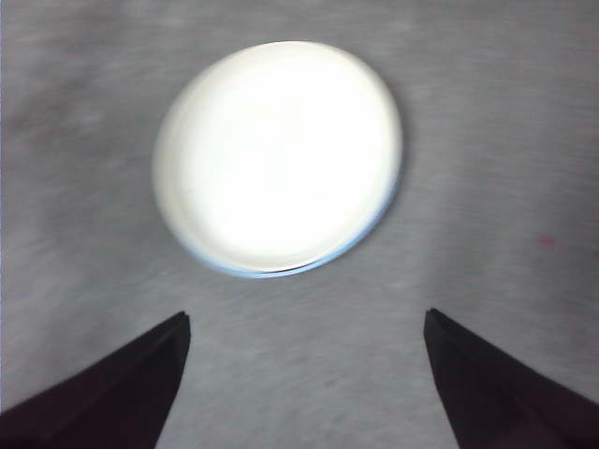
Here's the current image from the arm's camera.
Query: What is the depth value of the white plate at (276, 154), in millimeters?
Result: Around 383mm.
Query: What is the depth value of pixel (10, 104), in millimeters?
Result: Around 467mm.
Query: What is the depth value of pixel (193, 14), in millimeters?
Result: Around 459mm.
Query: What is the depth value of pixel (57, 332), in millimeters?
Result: Around 374mm.
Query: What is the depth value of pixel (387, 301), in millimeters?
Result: Around 328mm.
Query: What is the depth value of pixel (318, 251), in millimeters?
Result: Around 337mm.
